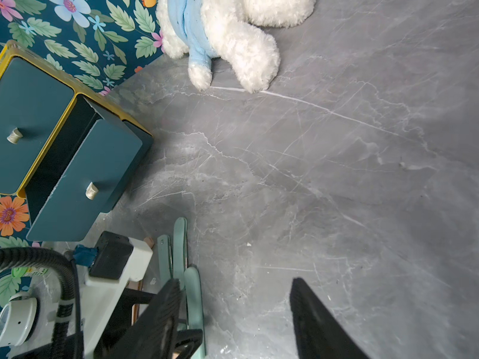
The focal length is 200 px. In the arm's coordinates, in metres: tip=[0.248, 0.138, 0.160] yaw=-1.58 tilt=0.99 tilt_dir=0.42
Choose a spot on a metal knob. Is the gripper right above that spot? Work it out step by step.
Metal knob: at (15, 135)
Spot straight below the gripper: (307, 278)
Gap right in the picture ≈ -0.313 m
Gap up in the picture ≈ 0.159 m
Picture right, in the arm's axes = (cos(yaw), sin(yaw)) = (cos(-1.58), sin(-1.58)) = (-0.009, -1.000)
Picture up, in the arm's axes = (-sin(yaw), cos(yaw)) = (1.000, -0.009)
Move = gap right × picture right + gap up × picture up = -0.313 × (-0.009, -1.000) + 0.159 × (1.000, -0.009) = (0.162, 0.312) m
Target = tip + move = (0.248, 0.138) + (0.162, 0.312) = (0.410, 0.450) m
Length of the move = √(0.162² + 0.312²) = 0.352 m
Lined up (within 0.02 m)? 0.352 ≥ 0.02, so no
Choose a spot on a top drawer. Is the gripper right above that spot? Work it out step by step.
Top drawer: at (29, 100)
Spot straight below the gripper: (307, 278)
Gap right in the picture ≈ -0.294 m
Gap up in the picture ≈ 0.203 m
Picture right, in the arm's axes = (cos(yaw), sin(yaw)) = (cos(-1.58), sin(-1.58)) = (-0.009, -1.000)
Picture up, in the arm's axes = (-sin(yaw), cos(yaw)) = (1.000, -0.009)
Move = gap right × picture right + gap up × picture up = -0.294 × (-0.009, -1.000) + 0.203 × (1.000, -0.009) = (0.206, 0.292) m
Target = tip + move = (0.248, 0.138) + (0.206, 0.292) = (0.454, 0.430) m
Length of the move = √(0.206² + 0.292²) = 0.357 m
Lined up (within 0.02 m)? 0.357 ≥ 0.02, so no
